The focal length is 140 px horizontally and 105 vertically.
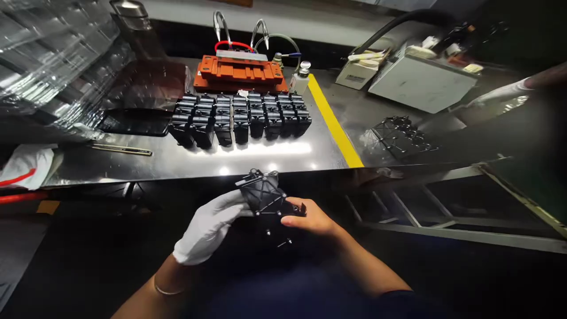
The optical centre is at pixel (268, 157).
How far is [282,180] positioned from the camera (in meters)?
1.54

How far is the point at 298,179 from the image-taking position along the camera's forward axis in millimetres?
1423

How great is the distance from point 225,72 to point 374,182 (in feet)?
3.43

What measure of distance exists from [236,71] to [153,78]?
0.950 feet

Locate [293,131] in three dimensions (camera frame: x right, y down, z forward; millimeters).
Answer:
(74, -102, 416)

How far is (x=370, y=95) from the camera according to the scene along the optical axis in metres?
0.64

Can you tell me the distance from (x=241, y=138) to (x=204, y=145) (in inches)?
4.04

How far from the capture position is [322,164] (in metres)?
0.45

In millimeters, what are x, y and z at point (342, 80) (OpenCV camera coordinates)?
(336, -459, 633)

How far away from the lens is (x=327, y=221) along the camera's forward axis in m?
0.25

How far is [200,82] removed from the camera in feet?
1.55

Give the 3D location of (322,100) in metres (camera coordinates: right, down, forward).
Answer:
(0.214, -0.298, 0.551)

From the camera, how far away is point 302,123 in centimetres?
39.3

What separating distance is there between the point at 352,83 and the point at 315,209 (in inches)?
28.83

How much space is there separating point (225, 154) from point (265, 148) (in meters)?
0.14

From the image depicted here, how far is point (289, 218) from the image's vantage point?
231 mm

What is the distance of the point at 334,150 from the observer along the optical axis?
0.45 m
